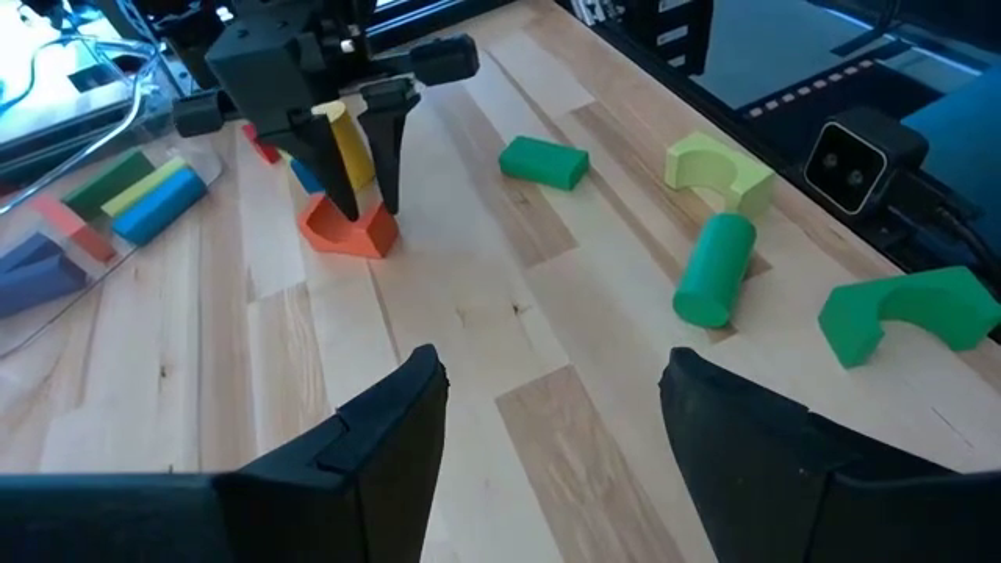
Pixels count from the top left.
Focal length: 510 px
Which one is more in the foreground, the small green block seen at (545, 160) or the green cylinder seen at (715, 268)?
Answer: the green cylinder
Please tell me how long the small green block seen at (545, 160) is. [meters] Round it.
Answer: 0.06 meters
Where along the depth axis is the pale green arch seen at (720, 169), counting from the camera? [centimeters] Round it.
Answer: 32 centimeters
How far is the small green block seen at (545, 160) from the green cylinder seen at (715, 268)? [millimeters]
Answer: 150 millimeters
